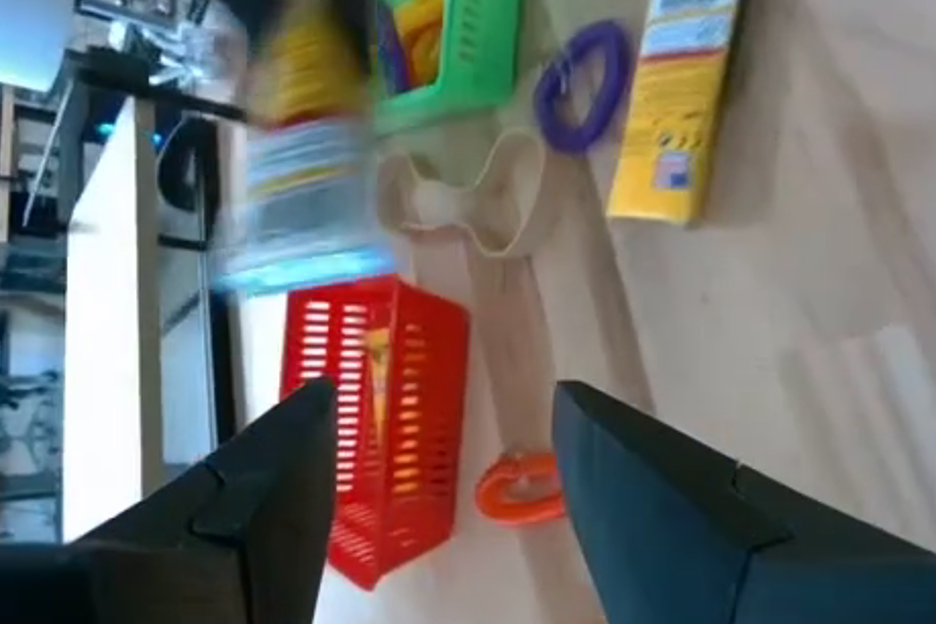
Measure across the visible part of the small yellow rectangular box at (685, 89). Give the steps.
Physical span ≈ 3.4 cm
Endpoints: (635, 79), (721, 97)
Span in the image = √((721 - 635)² + (97 - 79)²) = 88 px
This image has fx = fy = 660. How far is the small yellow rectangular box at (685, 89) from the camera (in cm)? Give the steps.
Distance from the camera = focal length · physical span / span in the image = 660 · 3.4 / 88 = 25.5 cm
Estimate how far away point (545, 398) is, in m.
0.303
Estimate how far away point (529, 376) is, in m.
0.312
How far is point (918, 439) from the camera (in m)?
0.187
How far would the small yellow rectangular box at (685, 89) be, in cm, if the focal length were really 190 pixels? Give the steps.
Distance from the camera = focal length · physical span / span in the image = 190 · 3.4 / 88 = 7.3 cm
